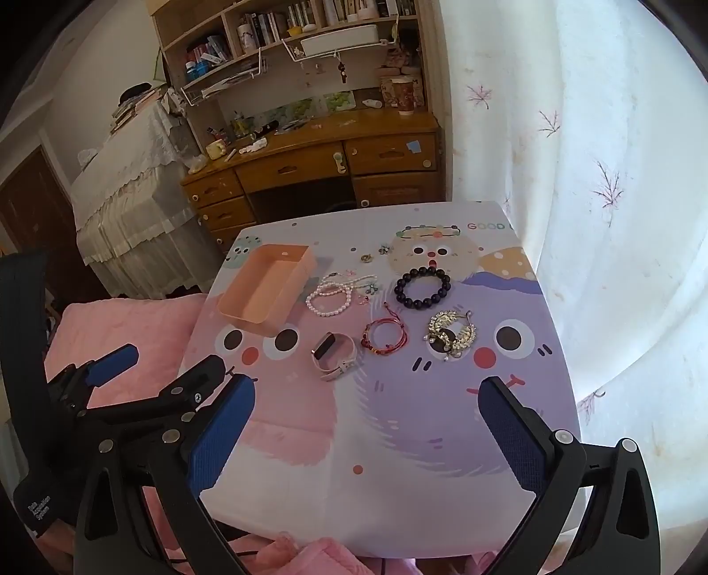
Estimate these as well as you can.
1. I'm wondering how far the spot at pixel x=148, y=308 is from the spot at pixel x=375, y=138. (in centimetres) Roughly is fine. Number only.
105
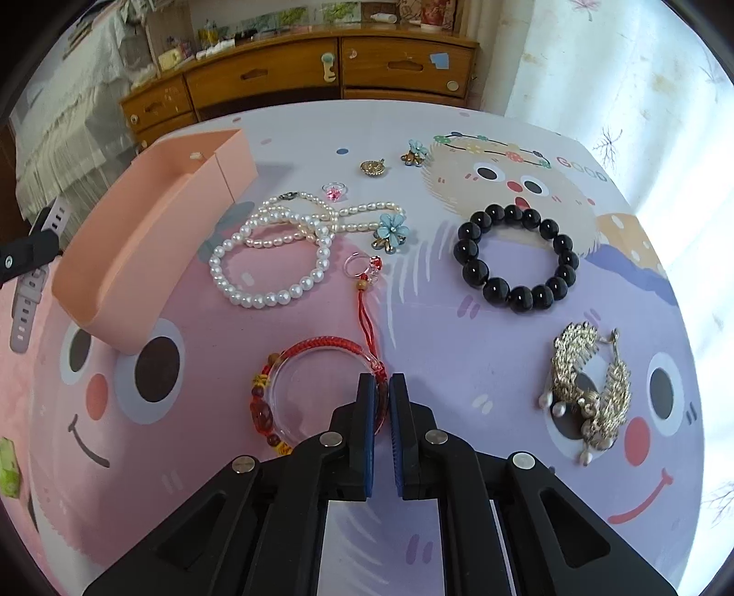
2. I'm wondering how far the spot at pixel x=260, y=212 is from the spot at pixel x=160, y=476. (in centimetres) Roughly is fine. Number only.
18
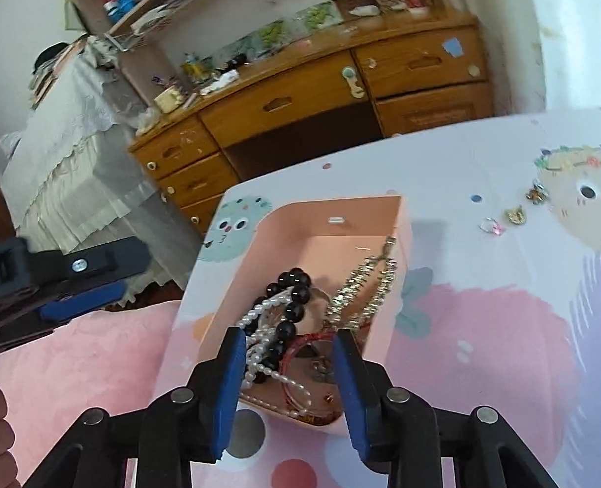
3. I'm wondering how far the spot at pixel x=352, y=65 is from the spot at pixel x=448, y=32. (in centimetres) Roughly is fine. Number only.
28
